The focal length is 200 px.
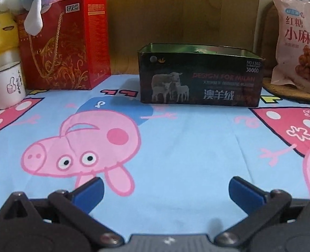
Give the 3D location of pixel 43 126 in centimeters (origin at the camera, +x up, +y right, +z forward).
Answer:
(0.1, -17.1, 27.0)

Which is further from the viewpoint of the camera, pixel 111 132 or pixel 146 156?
pixel 111 132

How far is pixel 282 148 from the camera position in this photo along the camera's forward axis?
206 millimetres

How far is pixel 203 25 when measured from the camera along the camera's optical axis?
0.408 m

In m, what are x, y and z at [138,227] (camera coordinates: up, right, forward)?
(-0.078, -0.014, 0.141)

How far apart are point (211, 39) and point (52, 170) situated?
0.421 metres

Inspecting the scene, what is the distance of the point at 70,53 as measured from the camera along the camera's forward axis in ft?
1.163

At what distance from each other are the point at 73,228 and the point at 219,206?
4.86 inches

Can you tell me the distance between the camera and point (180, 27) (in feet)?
1.371

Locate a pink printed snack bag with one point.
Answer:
(308, 45)

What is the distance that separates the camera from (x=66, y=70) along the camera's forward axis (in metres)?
0.376

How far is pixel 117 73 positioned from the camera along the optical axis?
0.473 meters

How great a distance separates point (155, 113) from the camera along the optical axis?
0.936ft

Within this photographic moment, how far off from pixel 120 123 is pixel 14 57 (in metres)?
0.349

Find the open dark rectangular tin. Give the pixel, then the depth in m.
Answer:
(200,79), 0.287 m

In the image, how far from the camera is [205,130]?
0.245 metres

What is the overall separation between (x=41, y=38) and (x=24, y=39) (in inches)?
2.40

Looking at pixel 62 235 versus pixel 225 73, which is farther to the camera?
pixel 225 73

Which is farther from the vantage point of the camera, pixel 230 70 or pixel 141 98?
pixel 141 98
